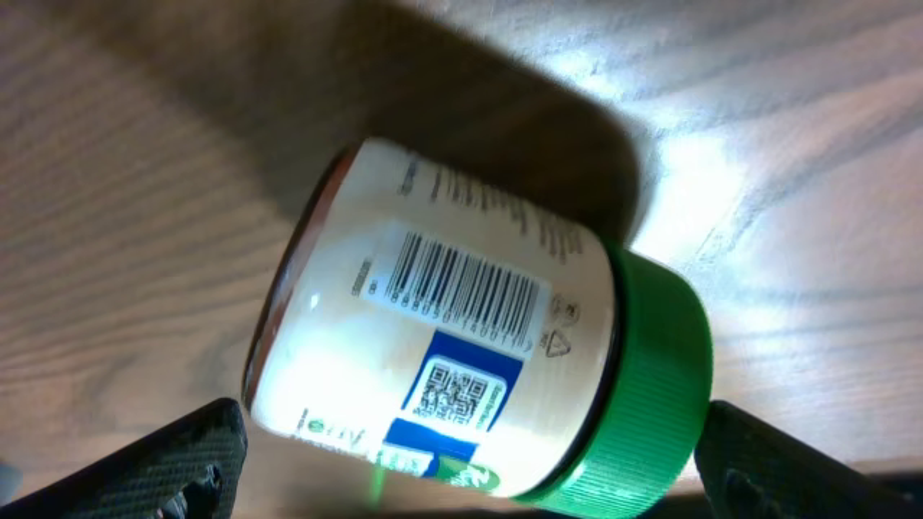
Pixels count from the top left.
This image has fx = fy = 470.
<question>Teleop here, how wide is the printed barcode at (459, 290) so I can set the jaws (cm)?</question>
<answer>1.4 centimetres</answer>
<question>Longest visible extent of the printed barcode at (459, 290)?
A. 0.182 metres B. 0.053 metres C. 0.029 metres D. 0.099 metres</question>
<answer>C</answer>
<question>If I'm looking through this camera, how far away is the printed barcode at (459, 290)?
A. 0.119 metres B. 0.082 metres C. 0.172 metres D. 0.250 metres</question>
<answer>B</answer>
